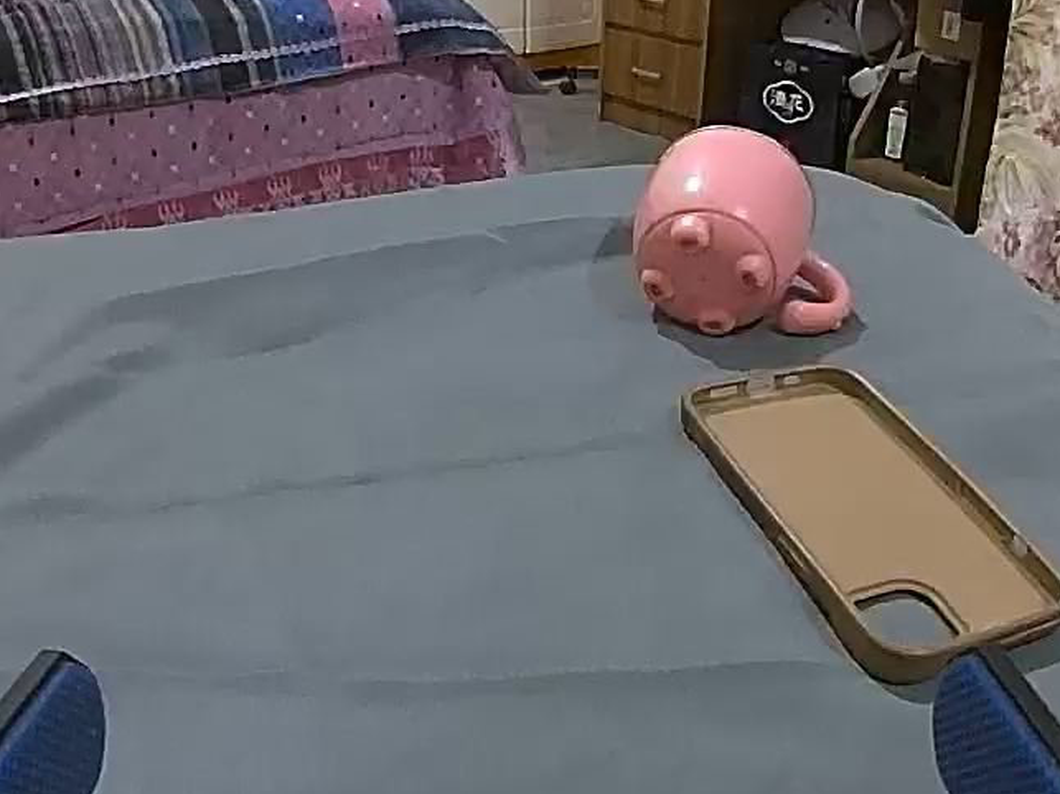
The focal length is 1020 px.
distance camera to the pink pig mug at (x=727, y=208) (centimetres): 40.8
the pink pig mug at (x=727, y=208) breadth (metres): 0.077
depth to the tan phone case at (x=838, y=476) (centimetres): 33.1
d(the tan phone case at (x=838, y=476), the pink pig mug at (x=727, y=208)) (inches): 5.1
